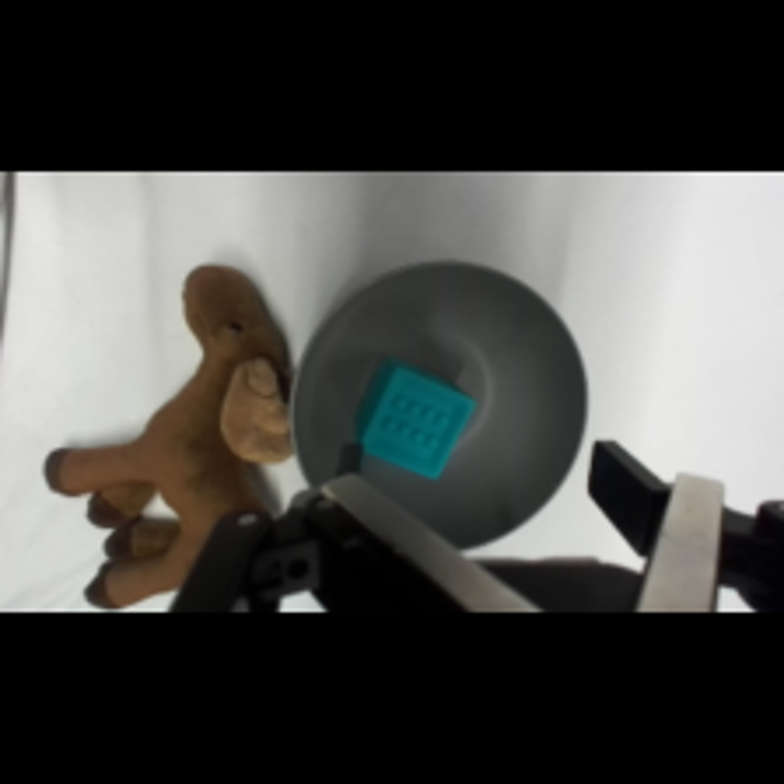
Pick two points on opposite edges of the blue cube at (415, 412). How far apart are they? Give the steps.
Physical size: about 5.9 cm
Edge pixels: (389, 465), (433, 377)
Size in pixels = sqrt((433 - 389)^2 + (465 - 377)^2) = 98 px
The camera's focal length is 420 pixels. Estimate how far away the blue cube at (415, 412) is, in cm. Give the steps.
Depth = focal length * physical size / size in pixels = 420 * 5.9 / 98 = 25.3 cm
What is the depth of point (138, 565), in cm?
27.8
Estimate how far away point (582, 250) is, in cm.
28.7
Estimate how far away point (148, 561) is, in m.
0.278
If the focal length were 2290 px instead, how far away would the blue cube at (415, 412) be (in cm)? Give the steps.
Depth = focal length * physical size / size in pixels = 2290 * 5.9 / 98 = 137.9 cm
